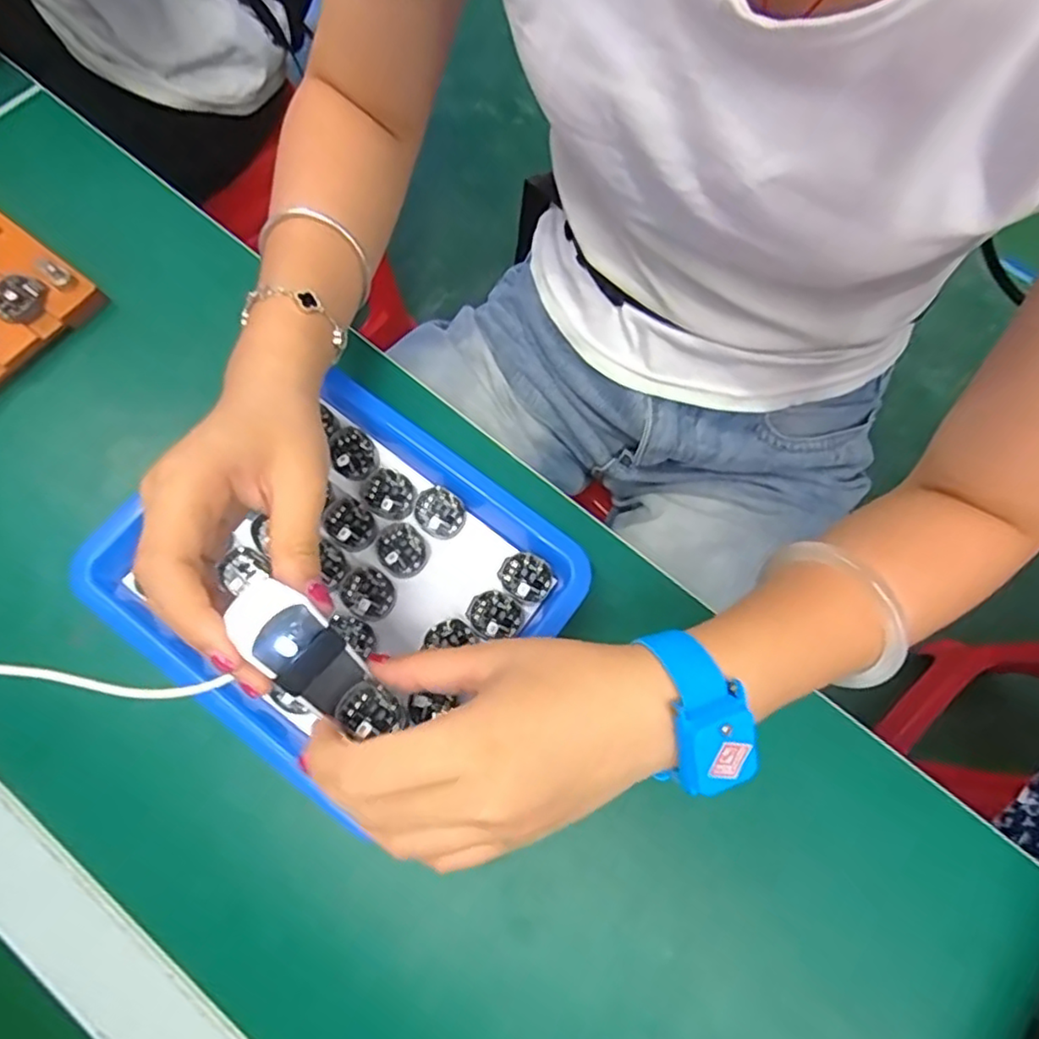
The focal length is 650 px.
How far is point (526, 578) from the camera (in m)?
0.350
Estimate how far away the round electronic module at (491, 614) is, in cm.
34.6
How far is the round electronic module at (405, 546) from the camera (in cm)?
35.5
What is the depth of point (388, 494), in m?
0.358
